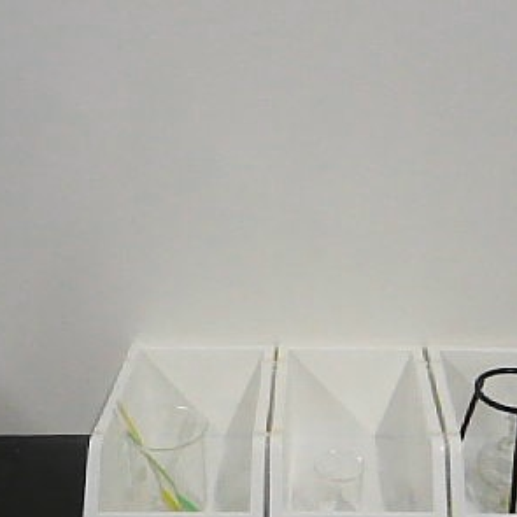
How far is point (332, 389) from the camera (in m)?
0.93
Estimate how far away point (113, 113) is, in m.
0.82
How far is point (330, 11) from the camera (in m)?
0.78
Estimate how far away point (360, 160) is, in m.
0.84
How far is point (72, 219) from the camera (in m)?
0.86
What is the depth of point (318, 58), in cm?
80.1
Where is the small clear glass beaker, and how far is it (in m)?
(337, 472), 0.884 m
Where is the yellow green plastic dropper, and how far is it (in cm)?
(172, 493), 84.6 cm
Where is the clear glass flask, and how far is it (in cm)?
(493, 442), 94.7 cm
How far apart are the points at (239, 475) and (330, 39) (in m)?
0.44
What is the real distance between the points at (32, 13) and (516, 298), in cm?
54.4
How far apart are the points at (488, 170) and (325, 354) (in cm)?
25.2
